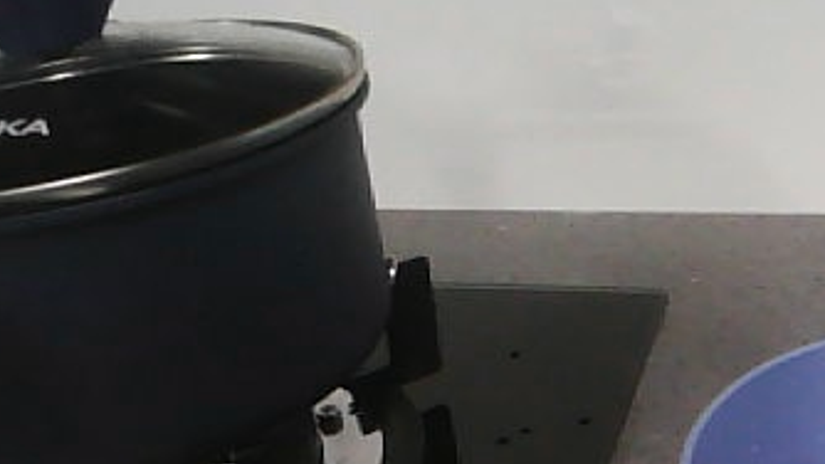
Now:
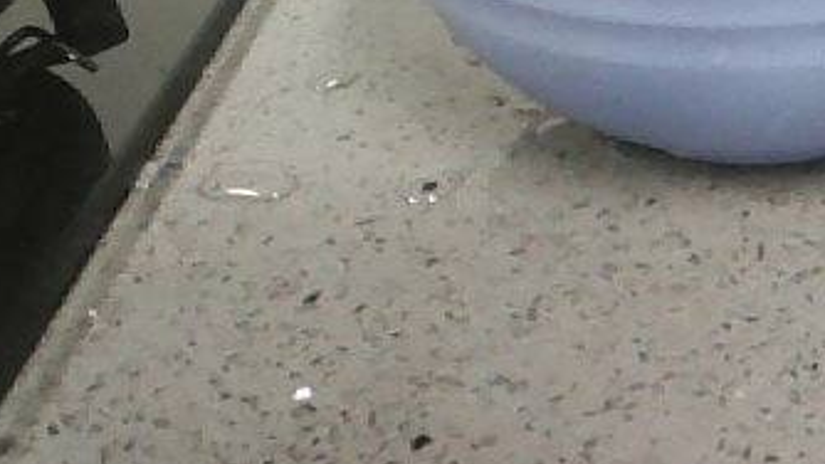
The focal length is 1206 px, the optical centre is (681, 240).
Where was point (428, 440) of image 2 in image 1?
out of view
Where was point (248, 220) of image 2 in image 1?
out of view
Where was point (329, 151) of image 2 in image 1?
out of view
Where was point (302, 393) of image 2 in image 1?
out of view
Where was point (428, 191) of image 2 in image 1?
out of view
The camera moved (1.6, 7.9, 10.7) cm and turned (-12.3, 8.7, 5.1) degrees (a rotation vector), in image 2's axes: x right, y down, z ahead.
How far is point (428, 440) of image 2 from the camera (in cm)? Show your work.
Match in image 1: out of view, so can't triangulate
Estimated depth ≈ 17.5 cm
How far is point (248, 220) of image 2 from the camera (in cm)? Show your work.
Match in image 1: out of view, so can't triangulate
Estimated depth ≈ 22.2 cm
